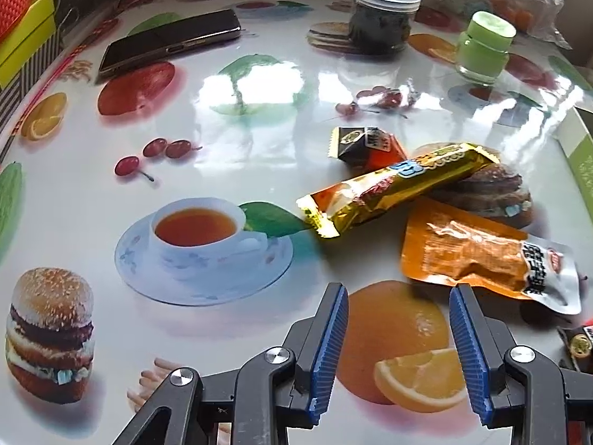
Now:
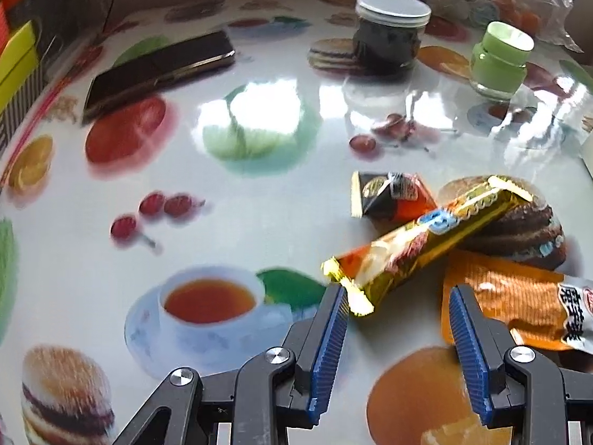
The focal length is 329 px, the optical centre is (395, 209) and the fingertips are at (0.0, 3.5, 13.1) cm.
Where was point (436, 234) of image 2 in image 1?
[402, 178]
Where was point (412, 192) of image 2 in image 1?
[385, 144]
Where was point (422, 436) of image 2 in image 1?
[376, 365]
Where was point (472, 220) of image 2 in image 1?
[439, 172]
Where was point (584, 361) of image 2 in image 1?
[546, 315]
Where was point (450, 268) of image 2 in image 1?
[415, 212]
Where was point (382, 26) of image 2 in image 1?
[374, 10]
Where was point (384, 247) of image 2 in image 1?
[353, 185]
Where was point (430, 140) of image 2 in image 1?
[410, 110]
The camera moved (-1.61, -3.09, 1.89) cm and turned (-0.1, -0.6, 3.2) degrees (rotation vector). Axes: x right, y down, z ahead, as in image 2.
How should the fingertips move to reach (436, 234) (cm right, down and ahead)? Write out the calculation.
In image 1: (402, 178)
Lens distortion: small
Corrected for the turn = (402, 178) rotated by (0.1, 0.6, -3.2) degrees = (404, 177)
Parallax in y = 177 - 234 = -57 px
Pixels from centre = 177 - 209 = -32 px
Depth = (focal length * move down - pixels from centre * move ahead) / parallax = (329 * (-3.09) - (-32) * 1.89) / (-57) = (-1016.61 - (-60.48)) / (-57) = -956.13 / (-57) = 16.8 cm
Right of the camera = (x - centre x) * depth / focal length = (436 - 395) * 16.8 / 329 = 2.1 cm
Down from the camera = (y - centre y) * depth / focal length = (234 - 209) * 16.8 / 329 = 1.3 cm
Offset = (right, down, depth) - fingertips = (2.1, 1.3, 16.8) - (0.0, 3.5, 13.1) = (2.1, -2.2, 3.7) cm
Would the fingertips close on that exact spot? no
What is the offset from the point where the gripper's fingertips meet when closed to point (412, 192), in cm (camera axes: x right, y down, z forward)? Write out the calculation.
In image 1: (385, 144)
Lens distortion: small
Corrected for the turn = (385, 144) rotated by (0.1, 0.6, -3.2) degrees = (385, 144)
Parallax in y = 144 - 192 = -48 px
Pixels from centre = 144 - 209 = -65 px
Depth = (focal length * move down - pixels from centre * move ahead) / parallax = (329 * (-3.09) - (-65) * 1.89) / (-48) = (-1016.61 - (-122.85)) / (-48) = -893.76 / (-48) = 18.6 cm
Right of the camera = (x - centre x) * depth / focal length = (412 - 395) * 18.6 / 329 = 1.0 cm
Down from the camera = (y - centre y) * depth / focal length = (192 - 209) * 18.6 / 329 = -1.0 cm
Offset = (right, down, depth) - fingertips = (1.0, -1.0, 18.6) - (0.0, 3.5, 13.1) = (1.0, -4.5, 5.5) cm
Would the fingertips close on that exact spot? no
